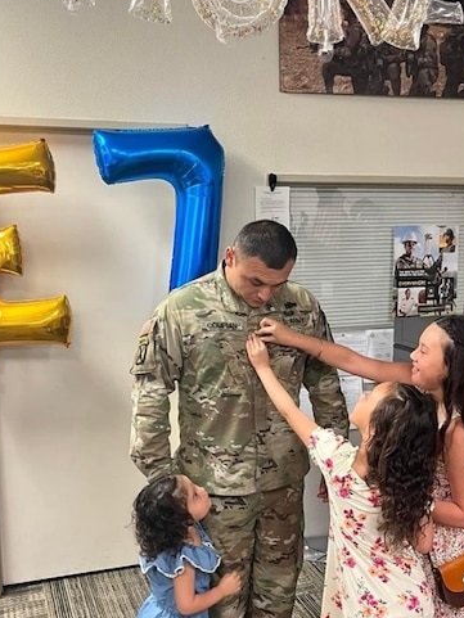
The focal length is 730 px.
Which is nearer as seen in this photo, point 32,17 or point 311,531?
point 32,17

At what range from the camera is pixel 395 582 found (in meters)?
1.63

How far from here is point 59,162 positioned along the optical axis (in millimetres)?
2877

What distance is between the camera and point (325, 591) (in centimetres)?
190

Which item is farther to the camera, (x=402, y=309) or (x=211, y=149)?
(x=402, y=309)

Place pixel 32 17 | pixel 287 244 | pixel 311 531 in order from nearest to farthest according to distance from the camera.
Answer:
pixel 287 244, pixel 32 17, pixel 311 531

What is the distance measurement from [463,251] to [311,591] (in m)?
1.68

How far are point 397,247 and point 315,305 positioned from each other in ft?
4.25

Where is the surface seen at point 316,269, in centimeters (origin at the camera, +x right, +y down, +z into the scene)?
(37, -17, 322)

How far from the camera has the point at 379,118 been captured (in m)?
3.16

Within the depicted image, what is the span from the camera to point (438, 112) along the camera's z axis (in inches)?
127

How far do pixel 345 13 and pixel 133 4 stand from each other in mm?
1495

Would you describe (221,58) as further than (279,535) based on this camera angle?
Yes

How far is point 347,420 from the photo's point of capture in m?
2.18

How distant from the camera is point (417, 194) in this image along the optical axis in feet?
10.8

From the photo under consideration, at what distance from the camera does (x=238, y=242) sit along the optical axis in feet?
6.29

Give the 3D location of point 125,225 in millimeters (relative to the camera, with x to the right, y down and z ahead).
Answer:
(-423, -329, 2959)

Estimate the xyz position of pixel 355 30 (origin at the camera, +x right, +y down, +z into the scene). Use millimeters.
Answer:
(512, -1147, 3083)

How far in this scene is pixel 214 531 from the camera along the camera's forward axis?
199 cm

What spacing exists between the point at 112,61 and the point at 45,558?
79.3 inches

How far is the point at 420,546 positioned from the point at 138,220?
1818mm

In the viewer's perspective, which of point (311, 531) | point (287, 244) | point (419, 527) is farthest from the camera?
point (311, 531)

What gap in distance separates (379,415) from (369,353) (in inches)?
71.2
